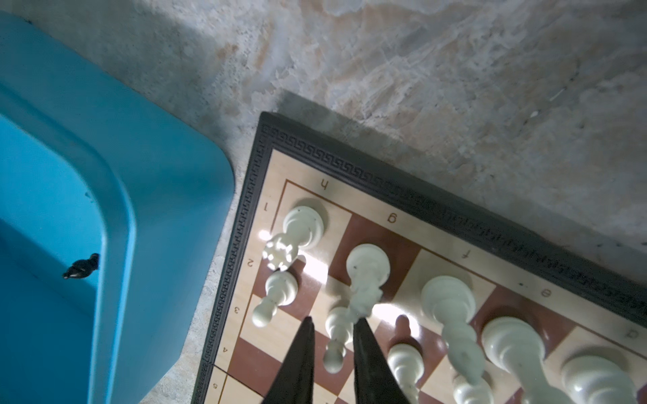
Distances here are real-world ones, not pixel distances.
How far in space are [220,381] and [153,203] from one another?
4.88 inches

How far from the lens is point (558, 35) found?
0.258ft

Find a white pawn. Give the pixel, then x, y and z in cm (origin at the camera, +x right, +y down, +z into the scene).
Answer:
[337,328], at (0.2, 5.6, 10.4)

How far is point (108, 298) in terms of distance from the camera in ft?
0.269

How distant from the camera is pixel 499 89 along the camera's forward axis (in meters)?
0.087

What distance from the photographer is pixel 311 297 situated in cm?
11.1

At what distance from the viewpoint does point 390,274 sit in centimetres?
9.8

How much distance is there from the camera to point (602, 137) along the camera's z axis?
8.2 cm

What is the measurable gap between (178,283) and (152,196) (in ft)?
0.188

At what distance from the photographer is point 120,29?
12.0 centimetres

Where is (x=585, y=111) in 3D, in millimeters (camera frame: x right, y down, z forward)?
(91, -29, 82)

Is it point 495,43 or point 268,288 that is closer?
point 495,43

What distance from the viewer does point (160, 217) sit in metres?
0.085

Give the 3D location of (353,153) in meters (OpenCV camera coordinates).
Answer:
(0.009, -0.017, 0.093)

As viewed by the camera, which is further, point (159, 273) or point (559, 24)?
point (159, 273)

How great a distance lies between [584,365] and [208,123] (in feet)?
0.623

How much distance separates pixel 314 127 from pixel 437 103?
53 millimetres

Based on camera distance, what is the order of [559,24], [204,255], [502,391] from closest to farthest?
[559,24] → [502,391] → [204,255]
